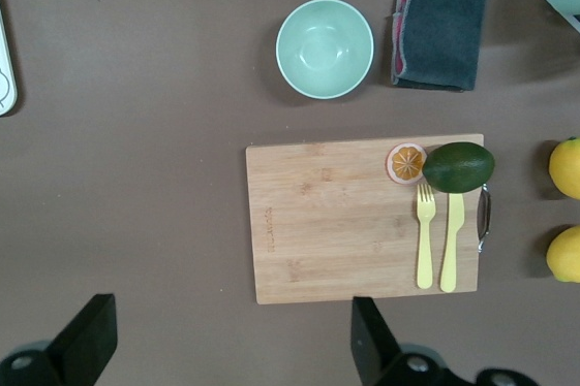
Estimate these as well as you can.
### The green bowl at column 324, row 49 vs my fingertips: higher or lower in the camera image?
Higher.

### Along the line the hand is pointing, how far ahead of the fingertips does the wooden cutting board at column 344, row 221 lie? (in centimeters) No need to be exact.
40

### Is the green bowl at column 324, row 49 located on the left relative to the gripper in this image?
No.

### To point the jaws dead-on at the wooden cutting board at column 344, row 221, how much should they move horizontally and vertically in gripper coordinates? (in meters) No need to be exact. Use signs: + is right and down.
(0.13, 0.07)

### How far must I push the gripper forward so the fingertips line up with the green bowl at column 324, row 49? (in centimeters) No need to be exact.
38

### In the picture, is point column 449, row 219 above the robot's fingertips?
Yes.

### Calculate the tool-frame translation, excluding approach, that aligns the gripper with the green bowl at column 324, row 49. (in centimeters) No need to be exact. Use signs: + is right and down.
(9, -16)

